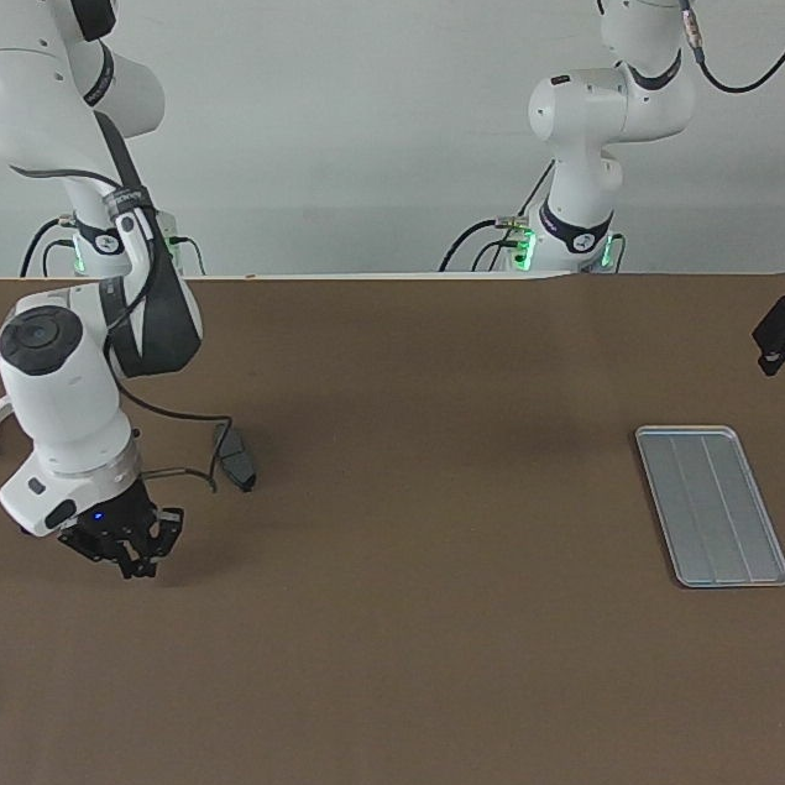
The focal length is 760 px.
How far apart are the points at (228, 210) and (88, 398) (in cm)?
137.2
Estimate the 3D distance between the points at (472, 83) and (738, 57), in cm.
57.5
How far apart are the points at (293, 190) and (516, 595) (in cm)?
126.5
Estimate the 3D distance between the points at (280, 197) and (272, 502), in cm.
110.0
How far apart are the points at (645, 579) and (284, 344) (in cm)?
60.6
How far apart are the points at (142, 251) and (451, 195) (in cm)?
133.2
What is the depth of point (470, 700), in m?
0.850
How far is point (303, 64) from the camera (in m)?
1.608
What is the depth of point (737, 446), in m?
1.054
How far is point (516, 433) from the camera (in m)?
1.071
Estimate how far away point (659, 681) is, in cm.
86.6
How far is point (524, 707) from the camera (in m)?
0.847
